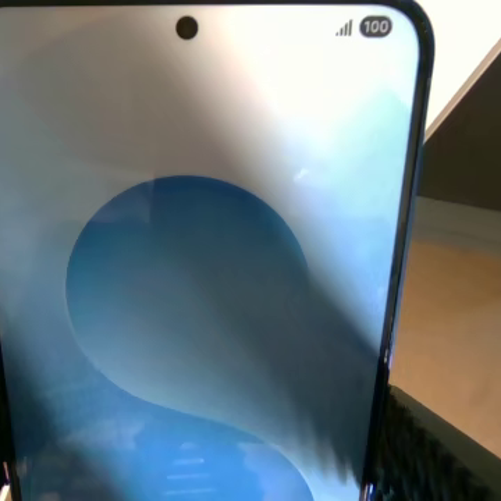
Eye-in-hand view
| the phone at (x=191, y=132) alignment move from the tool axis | right 0.1 cm, up 5.7 cm |
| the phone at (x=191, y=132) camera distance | 7.4 cm |
